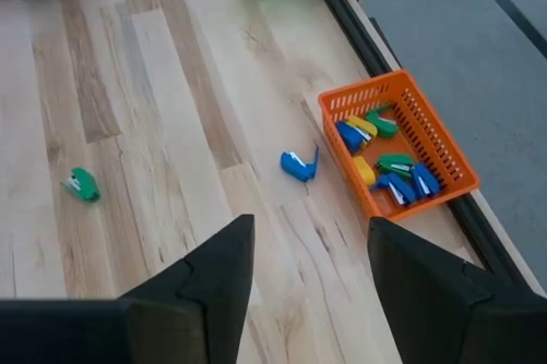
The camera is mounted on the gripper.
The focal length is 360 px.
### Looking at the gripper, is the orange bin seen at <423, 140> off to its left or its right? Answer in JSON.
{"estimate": "right"}

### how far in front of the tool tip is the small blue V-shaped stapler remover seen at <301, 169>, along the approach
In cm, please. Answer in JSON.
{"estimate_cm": 26.7}

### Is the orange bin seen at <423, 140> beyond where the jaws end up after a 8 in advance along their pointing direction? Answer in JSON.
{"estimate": true}

